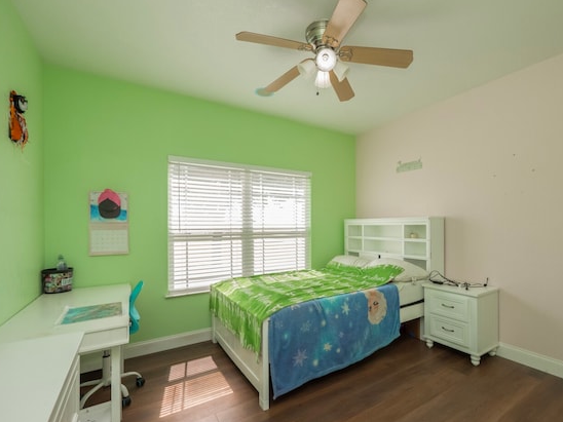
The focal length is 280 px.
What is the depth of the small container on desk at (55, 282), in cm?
228.3
